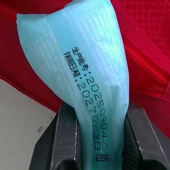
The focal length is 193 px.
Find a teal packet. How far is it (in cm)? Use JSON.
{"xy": [79, 49], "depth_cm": 6.9}
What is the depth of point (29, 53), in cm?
7.6
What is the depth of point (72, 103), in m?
0.070
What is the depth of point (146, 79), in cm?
9.8
